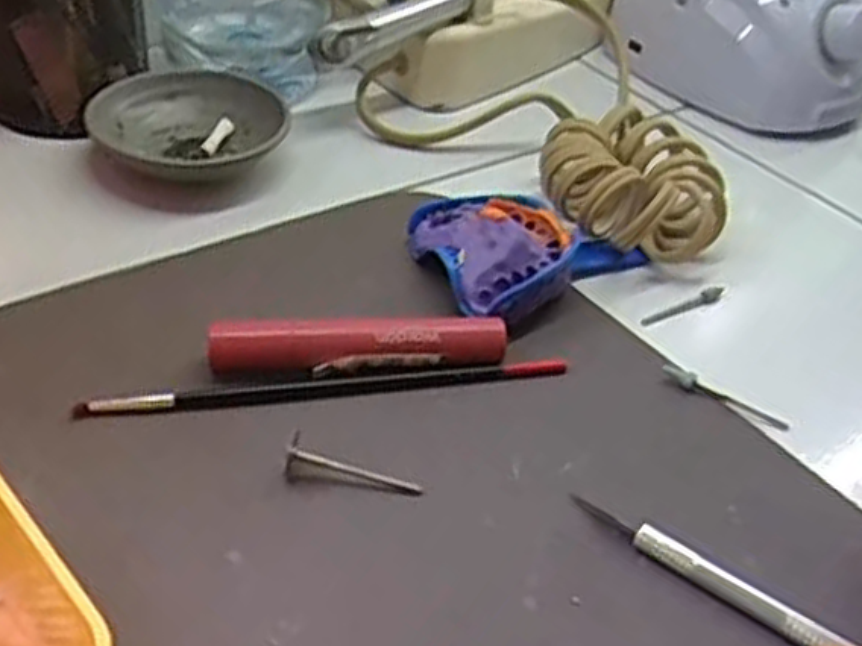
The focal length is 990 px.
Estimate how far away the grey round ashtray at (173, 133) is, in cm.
47.2
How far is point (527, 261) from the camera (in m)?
0.403
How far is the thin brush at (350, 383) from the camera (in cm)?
35.1
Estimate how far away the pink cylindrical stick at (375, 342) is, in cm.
35.7
